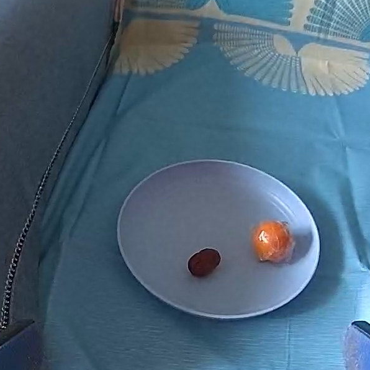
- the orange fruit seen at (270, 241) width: 4.0 centimeters
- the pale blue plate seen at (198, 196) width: 19.6 centimeters
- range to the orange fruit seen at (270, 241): 42.9 centimeters
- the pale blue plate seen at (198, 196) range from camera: 48.9 centimeters
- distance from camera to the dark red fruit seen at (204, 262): 42.3 centimeters
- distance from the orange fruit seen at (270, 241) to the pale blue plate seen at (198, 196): 10.1 centimeters
